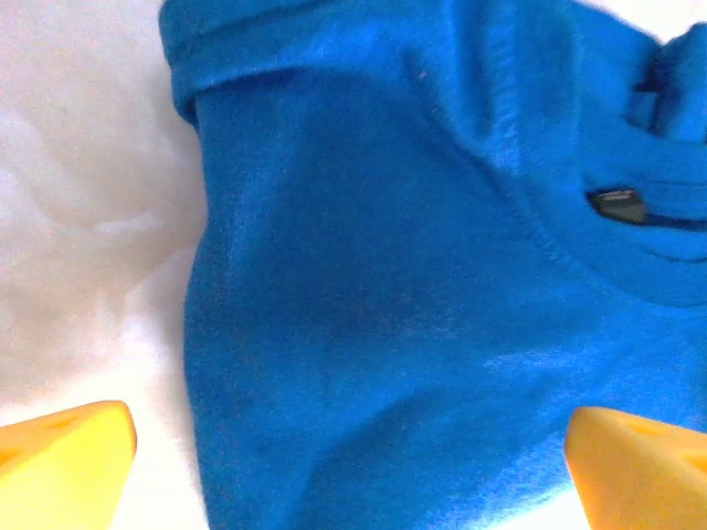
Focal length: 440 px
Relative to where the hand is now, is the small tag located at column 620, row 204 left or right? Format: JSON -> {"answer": "right"}
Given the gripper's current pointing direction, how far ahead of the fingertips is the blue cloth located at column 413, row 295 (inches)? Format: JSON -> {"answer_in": 1.2}
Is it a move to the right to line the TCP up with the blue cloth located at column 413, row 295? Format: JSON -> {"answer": true}
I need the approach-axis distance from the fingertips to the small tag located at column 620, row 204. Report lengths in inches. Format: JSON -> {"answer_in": 2.7}
